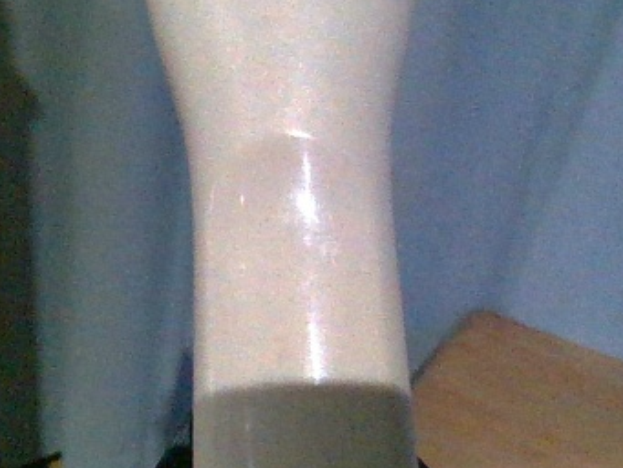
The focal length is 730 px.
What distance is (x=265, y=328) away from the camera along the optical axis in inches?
2.86

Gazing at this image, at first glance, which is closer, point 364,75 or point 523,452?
point 364,75

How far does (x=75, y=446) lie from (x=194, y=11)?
783 millimetres

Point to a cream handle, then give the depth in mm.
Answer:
(284, 95), 82 mm

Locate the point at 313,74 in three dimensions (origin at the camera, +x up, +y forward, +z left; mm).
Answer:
(18, 84, 0)

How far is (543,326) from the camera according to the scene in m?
0.717

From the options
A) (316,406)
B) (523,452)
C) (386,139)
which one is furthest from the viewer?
(523,452)

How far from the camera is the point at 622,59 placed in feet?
1.991

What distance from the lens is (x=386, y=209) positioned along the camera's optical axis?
8.6cm

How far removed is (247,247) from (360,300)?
0.51 inches

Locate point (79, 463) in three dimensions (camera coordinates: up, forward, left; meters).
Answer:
(-0.260, 0.788, 0.262)

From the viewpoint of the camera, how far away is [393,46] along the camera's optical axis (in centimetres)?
9.2

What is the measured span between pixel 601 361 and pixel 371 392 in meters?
0.680

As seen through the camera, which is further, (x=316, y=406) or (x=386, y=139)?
(x=386, y=139)

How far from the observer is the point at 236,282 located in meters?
0.076

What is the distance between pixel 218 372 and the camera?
7.3 cm

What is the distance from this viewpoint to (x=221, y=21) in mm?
86
